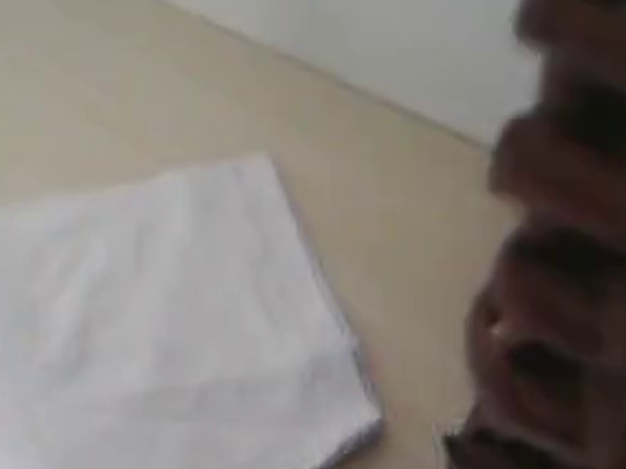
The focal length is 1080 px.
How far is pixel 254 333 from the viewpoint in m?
0.441

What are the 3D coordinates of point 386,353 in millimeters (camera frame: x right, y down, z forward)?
(30, 48, 442)

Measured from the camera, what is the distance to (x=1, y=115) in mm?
530

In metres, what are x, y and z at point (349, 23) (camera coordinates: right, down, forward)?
(0.017, -0.105, 0.557)

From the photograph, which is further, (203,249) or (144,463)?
(203,249)

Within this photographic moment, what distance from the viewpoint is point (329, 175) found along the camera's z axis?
522 mm

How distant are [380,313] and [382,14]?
0.163 meters

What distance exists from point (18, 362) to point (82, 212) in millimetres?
92

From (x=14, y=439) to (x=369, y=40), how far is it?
0.278m

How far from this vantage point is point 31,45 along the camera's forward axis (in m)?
0.575

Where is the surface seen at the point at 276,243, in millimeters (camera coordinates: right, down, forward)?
(-16, 4, 483)

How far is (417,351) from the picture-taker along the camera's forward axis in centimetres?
44.4

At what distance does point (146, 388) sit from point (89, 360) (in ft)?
0.090

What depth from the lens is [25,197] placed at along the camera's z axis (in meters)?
0.487

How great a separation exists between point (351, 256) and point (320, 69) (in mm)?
143

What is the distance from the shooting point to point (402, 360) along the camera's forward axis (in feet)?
1.443

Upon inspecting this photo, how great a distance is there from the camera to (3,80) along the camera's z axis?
0.551 meters

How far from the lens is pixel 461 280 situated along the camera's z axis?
476mm

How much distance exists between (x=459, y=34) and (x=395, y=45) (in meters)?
0.036

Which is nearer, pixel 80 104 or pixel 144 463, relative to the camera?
pixel 144 463
